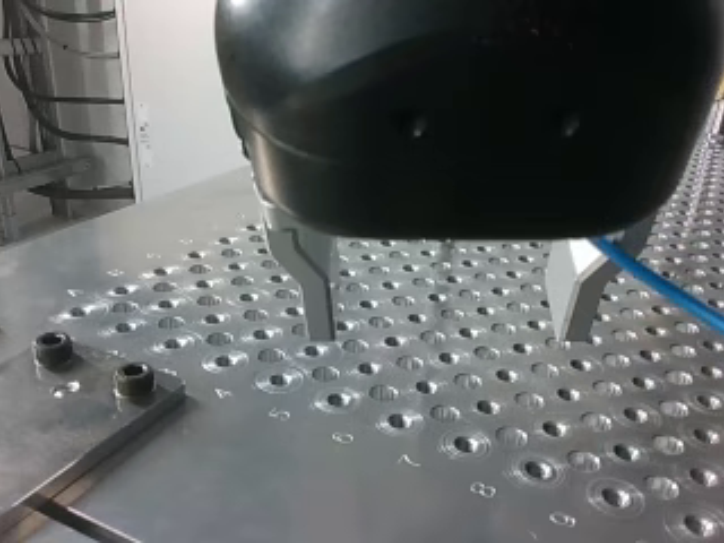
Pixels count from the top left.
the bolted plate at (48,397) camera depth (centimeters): 18.9
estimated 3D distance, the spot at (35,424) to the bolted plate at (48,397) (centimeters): 1.2
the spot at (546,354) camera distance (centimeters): 23.3
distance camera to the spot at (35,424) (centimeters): 17.8
